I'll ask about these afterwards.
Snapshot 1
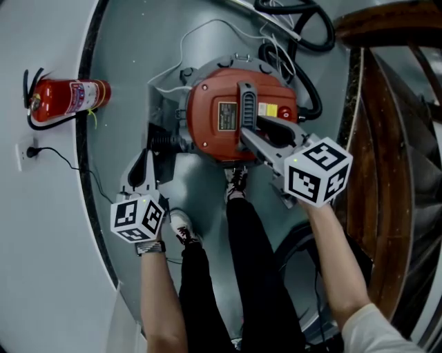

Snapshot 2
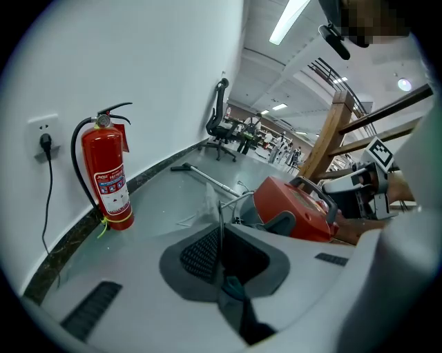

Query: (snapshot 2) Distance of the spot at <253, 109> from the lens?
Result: 479.2 centimeters
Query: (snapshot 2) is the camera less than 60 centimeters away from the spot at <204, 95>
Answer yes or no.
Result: no
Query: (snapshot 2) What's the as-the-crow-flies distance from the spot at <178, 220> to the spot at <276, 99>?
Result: 497.9 centimeters
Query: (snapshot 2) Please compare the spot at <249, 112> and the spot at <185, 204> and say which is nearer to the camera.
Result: the spot at <185, 204>
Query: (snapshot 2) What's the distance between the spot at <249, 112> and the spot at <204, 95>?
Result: 483.5 centimeters
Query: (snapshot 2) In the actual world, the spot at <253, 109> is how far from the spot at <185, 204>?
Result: 586.1 centimeters
